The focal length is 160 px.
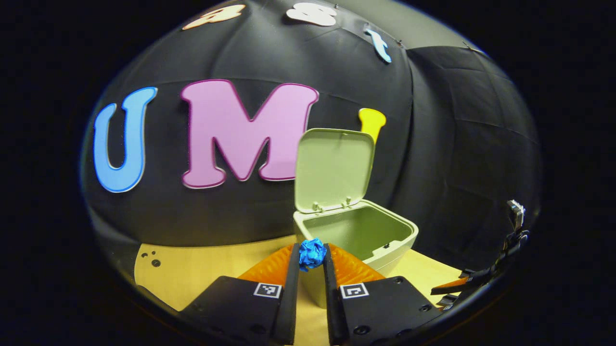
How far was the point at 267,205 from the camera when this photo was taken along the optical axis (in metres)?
0.45

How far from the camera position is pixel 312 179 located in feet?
0.94

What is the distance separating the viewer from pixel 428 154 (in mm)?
508

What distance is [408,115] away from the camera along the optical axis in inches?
20.96

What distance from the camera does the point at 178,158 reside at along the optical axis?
28.1 centimetres

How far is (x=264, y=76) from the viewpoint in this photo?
0.30 meters

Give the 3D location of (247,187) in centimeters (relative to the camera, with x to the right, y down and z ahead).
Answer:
(-16.9, 3.0, 39.8)

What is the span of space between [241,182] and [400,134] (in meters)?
0.63

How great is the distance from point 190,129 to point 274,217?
1.288 feet

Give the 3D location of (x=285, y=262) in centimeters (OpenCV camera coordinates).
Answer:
(-1.8, 7.4, 10.2)

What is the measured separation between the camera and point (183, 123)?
258mm

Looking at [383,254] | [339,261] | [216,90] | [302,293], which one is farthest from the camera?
[302,293]

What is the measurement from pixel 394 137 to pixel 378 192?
274mm

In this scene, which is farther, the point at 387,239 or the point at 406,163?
the point at 406,163

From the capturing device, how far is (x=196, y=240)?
38.4cm

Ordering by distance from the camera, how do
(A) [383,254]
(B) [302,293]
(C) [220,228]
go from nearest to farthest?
(A) [383,254]
(B) [302,293]
(C) [220,228]

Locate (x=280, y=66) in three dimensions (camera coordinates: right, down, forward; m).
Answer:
(-0.077, -0.346, 0.309)

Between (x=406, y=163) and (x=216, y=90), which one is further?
(x=406, y=163)

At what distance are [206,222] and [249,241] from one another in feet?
0.64

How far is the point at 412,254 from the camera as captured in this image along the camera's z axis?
0.44 meters

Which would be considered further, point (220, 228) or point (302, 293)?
point (220, 228)

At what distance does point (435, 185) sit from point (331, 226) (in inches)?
20.44

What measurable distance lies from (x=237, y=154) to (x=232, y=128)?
3.03 inches
